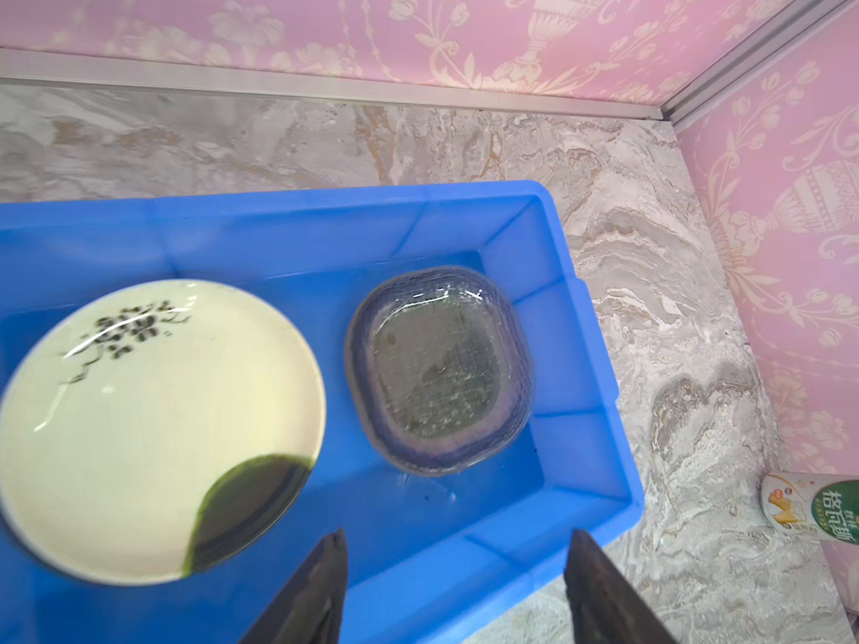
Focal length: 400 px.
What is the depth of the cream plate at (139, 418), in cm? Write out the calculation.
Real span ≈ 14.9 cm
Opposite edges: (81, 309), (233, 556)
Span in pixels = sqrt((233 - 81)^2 + (556 - 309)^2) = 290 px
Depth = focal length * real span / span in pixels = 400 * 14.9 / 290 = 20.6 cm
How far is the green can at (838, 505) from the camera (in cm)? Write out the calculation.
Real span ≈ 6.3 cm
Opposite edges: (834, 539), (842, 476)
Span in pixels = sqrt((842 - 834)^2 + (539 - 476)^2) = 64 px
Depth = focal length * real span / span in pixels = 400 * 6.3 / 64 = 39.4 cm
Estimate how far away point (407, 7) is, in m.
0.336
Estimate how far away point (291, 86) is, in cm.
34.6
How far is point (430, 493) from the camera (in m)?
0.312
